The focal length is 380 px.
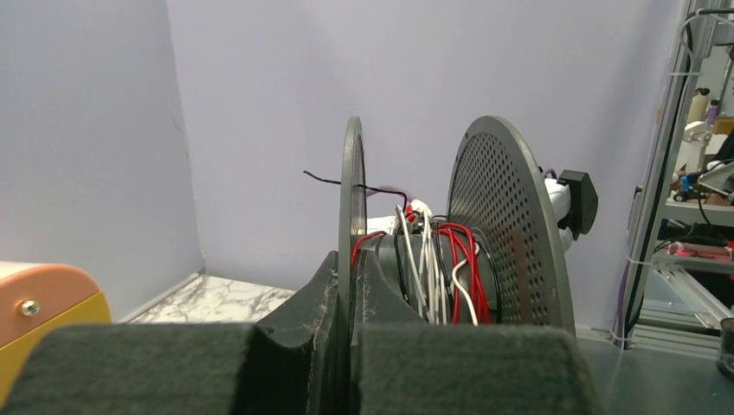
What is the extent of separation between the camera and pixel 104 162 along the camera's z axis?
2.486 feet

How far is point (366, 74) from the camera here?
0.783m

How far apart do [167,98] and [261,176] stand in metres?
0.287

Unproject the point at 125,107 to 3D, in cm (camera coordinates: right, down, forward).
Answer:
(-51.9, -22.2, 78.8)

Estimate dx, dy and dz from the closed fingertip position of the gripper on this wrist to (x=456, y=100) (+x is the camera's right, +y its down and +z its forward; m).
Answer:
(0.179, -0.241, 0.597)

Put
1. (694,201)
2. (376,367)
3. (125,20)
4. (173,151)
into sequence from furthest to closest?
(173,151), (125,20), (694,201), (376,367)

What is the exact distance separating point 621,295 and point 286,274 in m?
0.765

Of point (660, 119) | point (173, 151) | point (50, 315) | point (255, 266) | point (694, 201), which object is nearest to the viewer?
point (50, 315)

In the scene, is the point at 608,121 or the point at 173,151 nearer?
the point at 608,121

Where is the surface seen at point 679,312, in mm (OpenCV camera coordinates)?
(705, 230, 846)

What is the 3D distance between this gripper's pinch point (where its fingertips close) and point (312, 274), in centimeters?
84.6

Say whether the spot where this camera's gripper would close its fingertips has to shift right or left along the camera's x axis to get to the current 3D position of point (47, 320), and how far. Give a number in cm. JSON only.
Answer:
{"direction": "left", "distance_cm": 44.3}

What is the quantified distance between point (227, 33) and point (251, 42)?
65 mm

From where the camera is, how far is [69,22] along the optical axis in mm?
664

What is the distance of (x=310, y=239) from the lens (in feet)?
3.088

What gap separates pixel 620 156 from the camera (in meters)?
0.691

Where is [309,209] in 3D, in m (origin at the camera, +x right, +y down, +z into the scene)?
(-0.149, -0.006, 0.918)

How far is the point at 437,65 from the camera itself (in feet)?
2.417

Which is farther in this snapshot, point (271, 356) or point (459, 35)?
point (459, 35)

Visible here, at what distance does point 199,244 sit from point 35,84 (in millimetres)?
529

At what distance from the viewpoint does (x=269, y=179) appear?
927 mm

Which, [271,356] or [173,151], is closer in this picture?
[271,356]

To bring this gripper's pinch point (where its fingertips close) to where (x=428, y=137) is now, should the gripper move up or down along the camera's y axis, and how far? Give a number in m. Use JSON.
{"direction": "up", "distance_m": 0.174}

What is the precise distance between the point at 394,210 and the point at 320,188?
0.185 m

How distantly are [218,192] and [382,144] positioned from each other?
46.7cm

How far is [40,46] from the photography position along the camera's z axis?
626 millimetres

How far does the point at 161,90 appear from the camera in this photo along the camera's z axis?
2.847 ft
